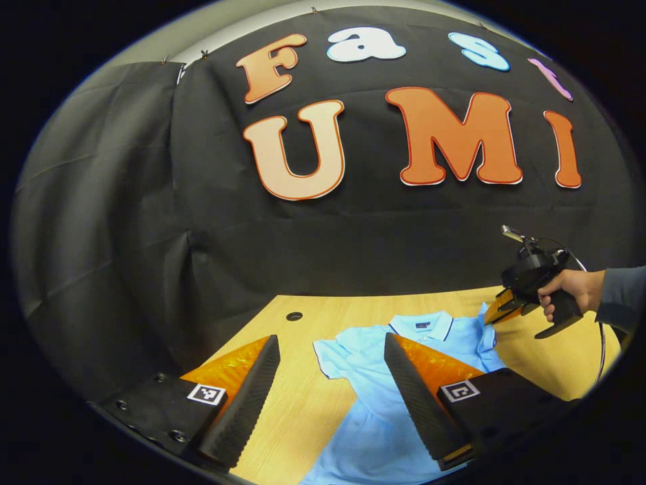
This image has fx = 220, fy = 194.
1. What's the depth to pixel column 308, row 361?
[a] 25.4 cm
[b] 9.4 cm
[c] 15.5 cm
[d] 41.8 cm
d
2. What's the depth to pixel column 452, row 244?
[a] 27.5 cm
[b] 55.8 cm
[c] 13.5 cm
b
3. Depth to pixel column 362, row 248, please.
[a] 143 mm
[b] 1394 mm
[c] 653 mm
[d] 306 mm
c
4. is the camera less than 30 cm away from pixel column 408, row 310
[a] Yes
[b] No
b
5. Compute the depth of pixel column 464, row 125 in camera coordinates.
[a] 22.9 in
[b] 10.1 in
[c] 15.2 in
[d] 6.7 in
c
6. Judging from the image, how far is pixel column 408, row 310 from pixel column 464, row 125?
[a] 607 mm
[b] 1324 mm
a
